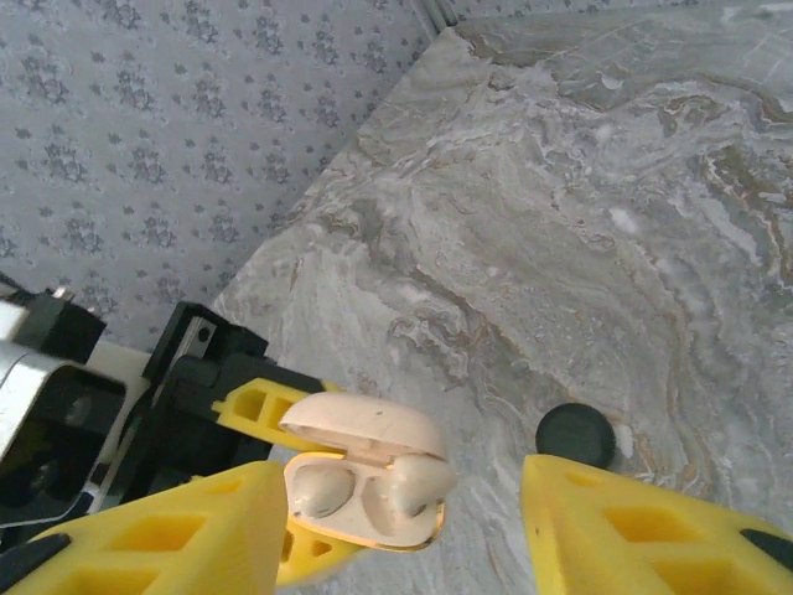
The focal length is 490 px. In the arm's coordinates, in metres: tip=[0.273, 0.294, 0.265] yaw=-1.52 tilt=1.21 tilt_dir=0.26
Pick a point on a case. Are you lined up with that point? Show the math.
Case: pixel (373, 528)
Going straight down, the gripper lands: below the picture
Error right in the picture: about -0.032 m
Error up in the picture: about 0.004 m
Picture right, in the arm's axes = (cos(yaw), sin(yaw)) = (cos(-1.52), sin(-1.52)) = (0.051, -0.999)
Picture up, in the arm's axes = (-sin(yaw), cos(yaw)) = (0.999, 0.051)
Move = error right * picture right + error up * picture up = -0.032 * (0.051, -0.999) + 0.004 * (0.999, 0.051) = (0.002, 0.032) m
Goal = tip + move = (0.273, 0.294) + (0.002, 0.032) = (0.275, 0.326) m
Distance to move = sqrt(0.002^2 + 0.032^2) = 0.032 m
Lined up (within 0.02 m)? 0.032 >= 0.02, so no
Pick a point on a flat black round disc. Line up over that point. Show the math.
Flat black round disc: pixel (576, 435)
Going straight down, the gripper lands: below the picture
Error right in the picture: about -0.001 m
Error up in the picture: about 0.095 m
Picture right, in the arm's axes = (cos(yaw), sin(yaw)) = (cos(-1.52), sin(-1.52)) = (0.051, -0.999)
Picture up, in the arm's axes = (-sin(yaw), cos(yaw)) = (0.999, 0.051)
Move = error right * picture right + error up * picture up = -0.001 * (0.051, -0.999) + 0.095 * (0.999, 0.051) = (0.095, 0.006) m
Goal = tip + move = (0.273, 0.294) + (0.095, 0.006) = (0.368, 0.300) m
Distance to move = sqrt(0.095^2 + 0.006^2) = 0.095 m
Lined up before moving (within 0.02 m)? 0.095 >= 0.02, so no
